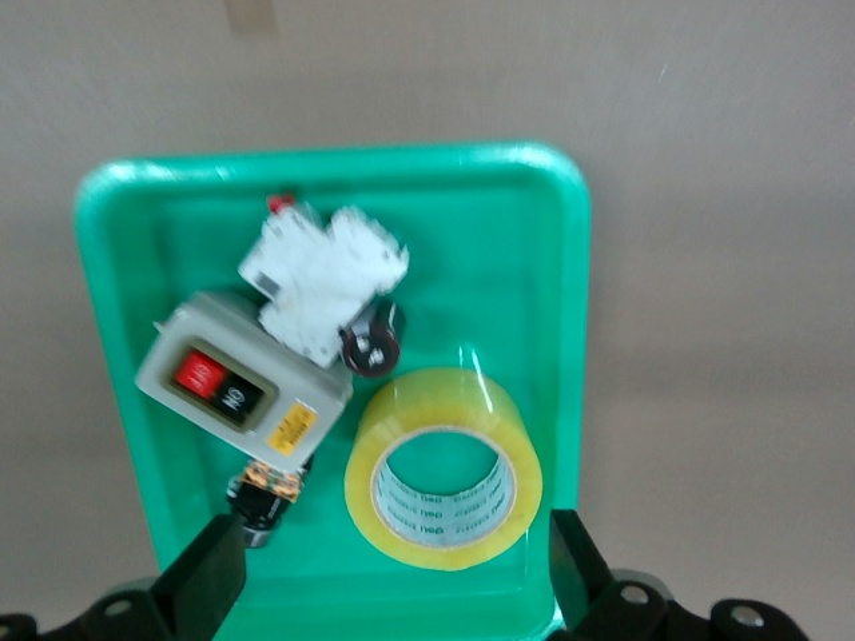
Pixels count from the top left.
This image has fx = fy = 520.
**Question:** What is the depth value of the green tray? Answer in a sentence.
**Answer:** The distance between the camera and the green tray comes out to 28.9 centimeters.

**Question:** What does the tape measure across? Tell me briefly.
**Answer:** The width across the tape works out to 10.8 centimeters.

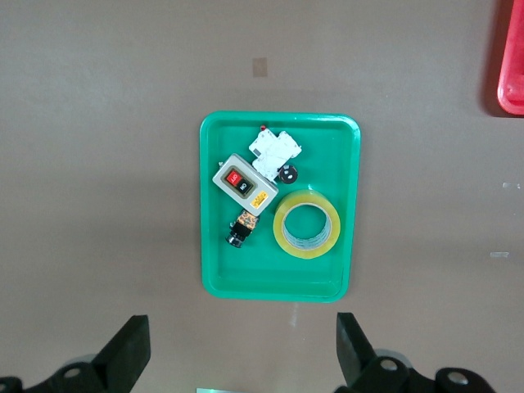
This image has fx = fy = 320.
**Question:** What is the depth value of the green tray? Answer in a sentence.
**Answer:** The distance between the camera and the green tray comes out to 59.6 centimeters.

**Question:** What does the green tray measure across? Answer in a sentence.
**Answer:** The width across the green tray works out to 26.2 centimeters.

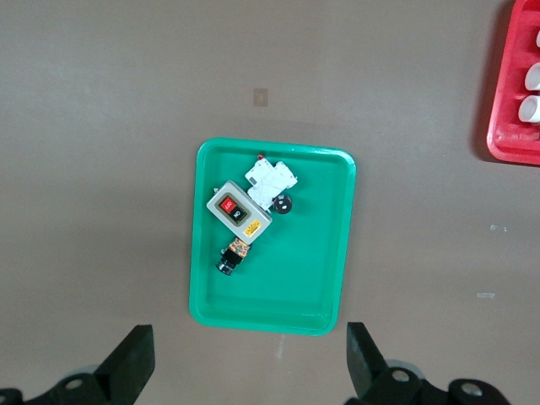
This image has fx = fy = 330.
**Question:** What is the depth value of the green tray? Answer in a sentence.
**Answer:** The distance between the camera and the green tray comes out to 59.8 centimeters.

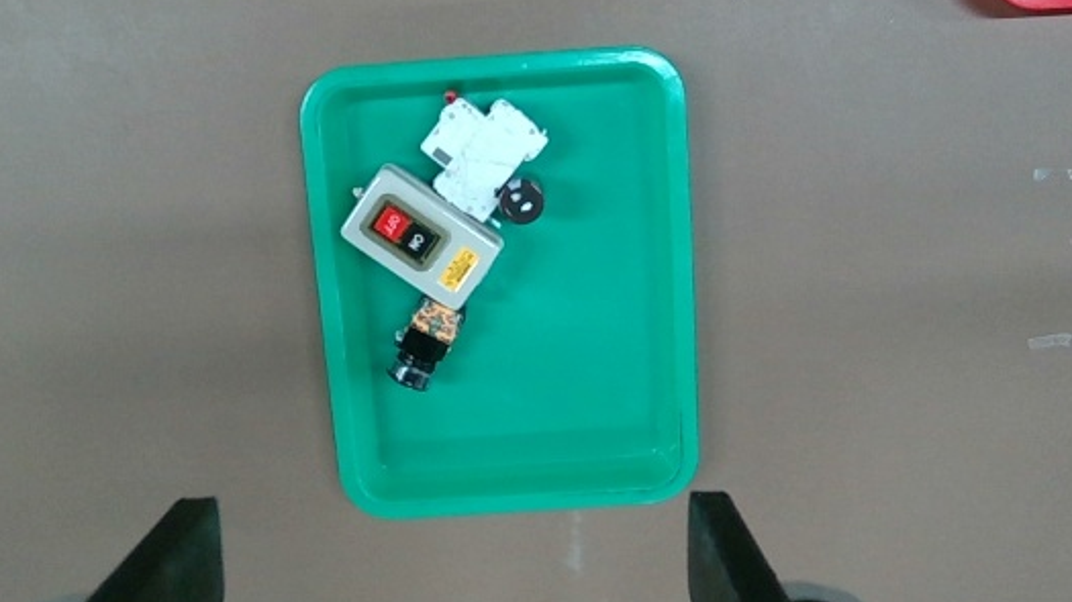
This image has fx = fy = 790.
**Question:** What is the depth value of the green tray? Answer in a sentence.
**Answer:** The distance between the camera and the green tray comes out to 59.8 centimeters.

